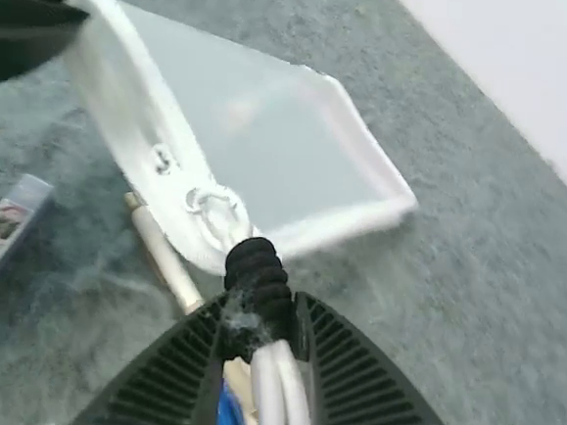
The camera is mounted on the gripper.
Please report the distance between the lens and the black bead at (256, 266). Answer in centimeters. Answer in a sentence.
That's 13.2 cm.
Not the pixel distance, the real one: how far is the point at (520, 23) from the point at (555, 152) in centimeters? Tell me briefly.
Roughly 12.2 cm.
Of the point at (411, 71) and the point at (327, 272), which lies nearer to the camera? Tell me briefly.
Should be the point at (327, 272).
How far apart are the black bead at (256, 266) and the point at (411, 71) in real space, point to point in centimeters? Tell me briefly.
Estimated: 33.6 cm.
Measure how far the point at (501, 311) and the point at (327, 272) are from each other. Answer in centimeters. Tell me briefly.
roughly 14.2 cm
